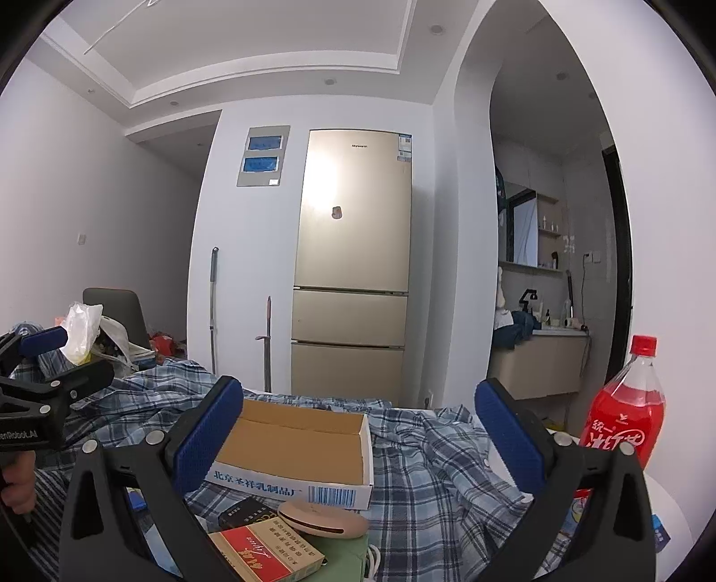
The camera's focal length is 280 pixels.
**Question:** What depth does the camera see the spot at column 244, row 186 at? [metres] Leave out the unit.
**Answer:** 1.71

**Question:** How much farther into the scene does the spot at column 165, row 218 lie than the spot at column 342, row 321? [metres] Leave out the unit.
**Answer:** 1.51

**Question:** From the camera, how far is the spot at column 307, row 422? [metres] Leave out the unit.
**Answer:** 0.41

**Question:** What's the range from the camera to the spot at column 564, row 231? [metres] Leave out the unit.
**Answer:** 1.71

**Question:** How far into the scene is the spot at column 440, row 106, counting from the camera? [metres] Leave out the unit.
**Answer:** 1.50

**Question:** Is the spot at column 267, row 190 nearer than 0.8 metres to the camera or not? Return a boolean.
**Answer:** False

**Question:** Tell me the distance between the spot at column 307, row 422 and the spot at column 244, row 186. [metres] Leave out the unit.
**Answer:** 1.78

